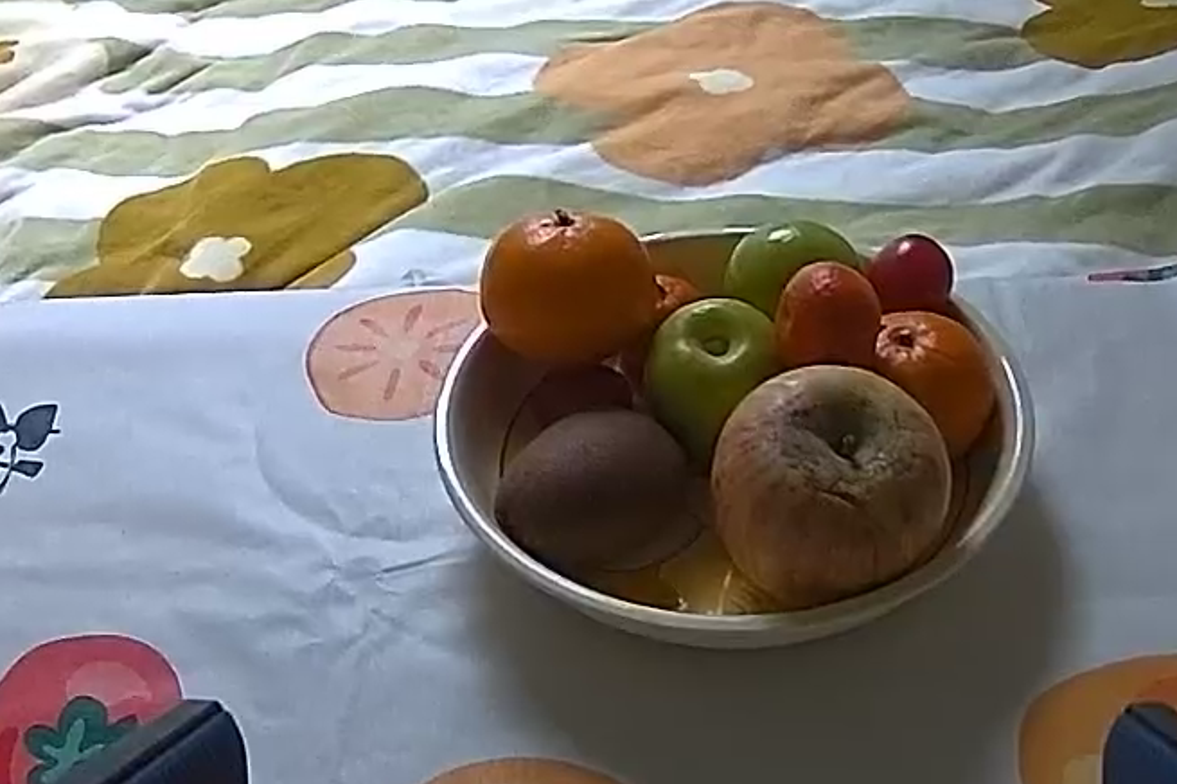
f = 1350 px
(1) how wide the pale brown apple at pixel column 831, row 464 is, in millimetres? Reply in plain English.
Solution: The width across the pale brown apple at pixel column 831, row 464 works out to 70 millimetres.
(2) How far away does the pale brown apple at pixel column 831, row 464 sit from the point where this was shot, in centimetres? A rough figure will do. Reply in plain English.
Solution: From where the picture was taken, the pale brown apple at pixel column 831, row 464 is about 38 centimetres away.
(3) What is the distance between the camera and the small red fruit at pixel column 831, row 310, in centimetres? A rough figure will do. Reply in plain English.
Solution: From where the picture was taken, the small red fruit at pixel column 831, row 310 is about 42 centimetres away.
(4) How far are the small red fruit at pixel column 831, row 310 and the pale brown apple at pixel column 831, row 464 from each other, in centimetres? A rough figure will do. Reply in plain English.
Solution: The pale brown apple at pixel column 831, row 464 lies at a distance from the small red fruit at pixel column 831, row 310 of about 7 centimetres.
